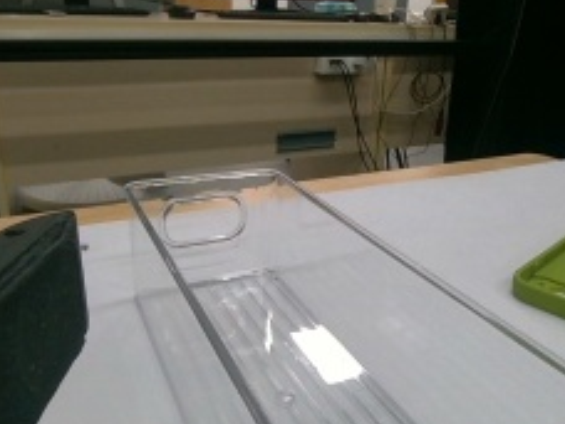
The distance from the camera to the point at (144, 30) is 1348 mm.
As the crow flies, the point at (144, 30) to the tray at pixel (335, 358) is 1246 mm.
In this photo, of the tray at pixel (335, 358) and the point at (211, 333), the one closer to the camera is the point at (211, 333).
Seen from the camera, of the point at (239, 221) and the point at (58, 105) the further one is the point at (58, 105).
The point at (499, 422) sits 203 mm from the camera.
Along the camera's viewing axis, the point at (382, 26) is 1638 mm out.
